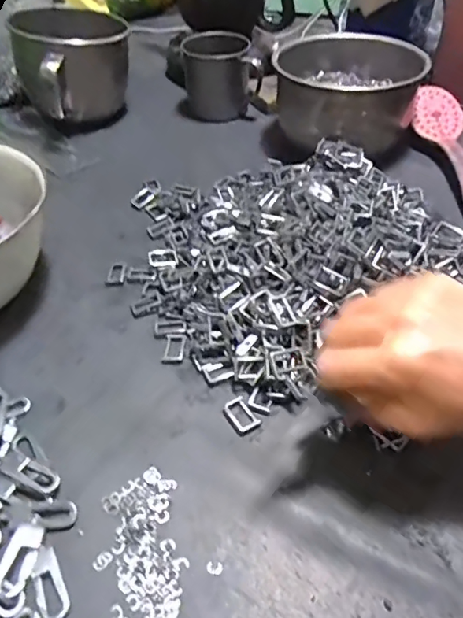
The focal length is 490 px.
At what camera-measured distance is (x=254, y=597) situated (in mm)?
255

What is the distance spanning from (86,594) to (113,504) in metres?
0.05

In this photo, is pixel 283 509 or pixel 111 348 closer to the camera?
pixel 283 509

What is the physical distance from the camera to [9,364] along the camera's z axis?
375 mm

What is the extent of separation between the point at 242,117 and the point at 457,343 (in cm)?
51.3

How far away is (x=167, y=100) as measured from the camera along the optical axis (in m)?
0.70

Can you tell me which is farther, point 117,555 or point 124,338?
point 124,338

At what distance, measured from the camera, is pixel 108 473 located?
1.005 ft

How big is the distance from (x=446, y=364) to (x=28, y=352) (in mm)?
302

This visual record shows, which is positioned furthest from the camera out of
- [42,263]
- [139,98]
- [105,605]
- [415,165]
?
[139,98]

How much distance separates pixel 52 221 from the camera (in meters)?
0.49

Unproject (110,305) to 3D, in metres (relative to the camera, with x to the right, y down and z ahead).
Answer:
(-0.102, -0.002, 0.417)

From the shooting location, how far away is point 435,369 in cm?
23.1

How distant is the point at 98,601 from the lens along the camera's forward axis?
25.5 cm

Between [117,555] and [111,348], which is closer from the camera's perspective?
[117,555]

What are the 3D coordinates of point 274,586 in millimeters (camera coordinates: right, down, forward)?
(23, 151, 258)

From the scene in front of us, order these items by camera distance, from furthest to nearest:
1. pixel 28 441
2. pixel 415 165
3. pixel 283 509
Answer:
pixel 415 165 → pixel 28 441 → pixel 283 509

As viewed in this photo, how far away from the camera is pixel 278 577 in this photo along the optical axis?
0.858 ft

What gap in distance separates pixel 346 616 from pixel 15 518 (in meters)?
0.20

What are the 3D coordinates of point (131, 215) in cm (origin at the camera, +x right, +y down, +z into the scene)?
(-10.2, -9.5, 50.9)

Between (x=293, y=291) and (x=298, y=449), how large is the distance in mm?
122

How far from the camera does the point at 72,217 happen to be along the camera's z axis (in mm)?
502

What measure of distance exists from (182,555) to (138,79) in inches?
26.51
